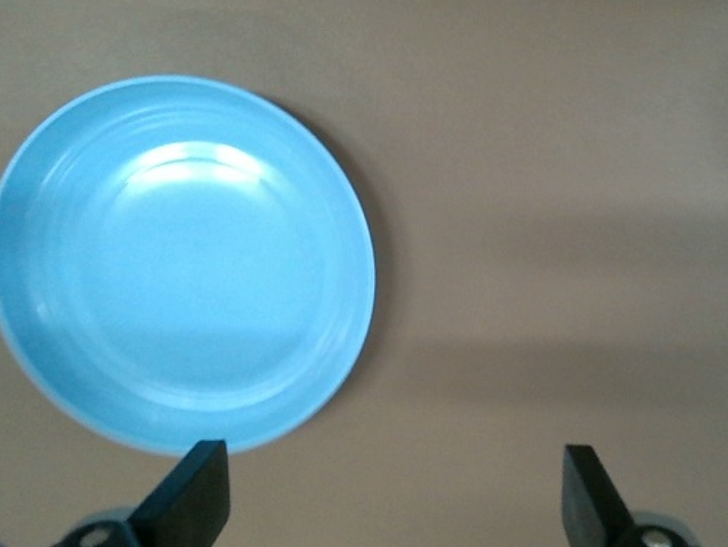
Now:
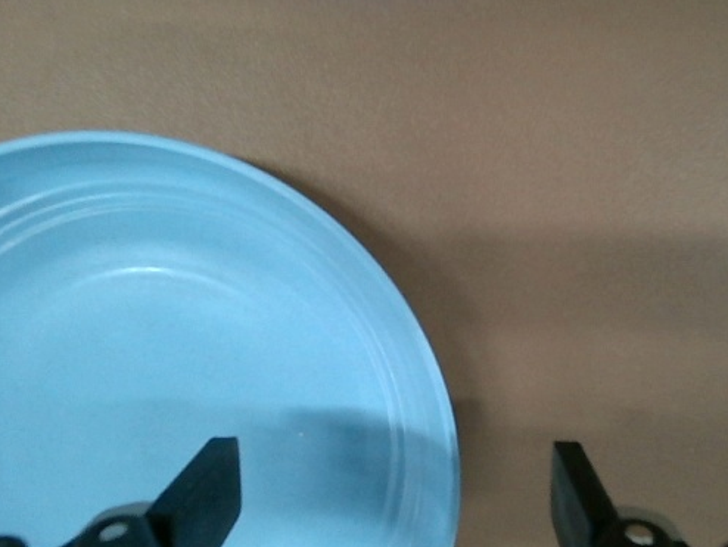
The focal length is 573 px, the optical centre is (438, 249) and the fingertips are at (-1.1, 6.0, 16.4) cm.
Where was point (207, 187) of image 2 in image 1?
[234, 111]
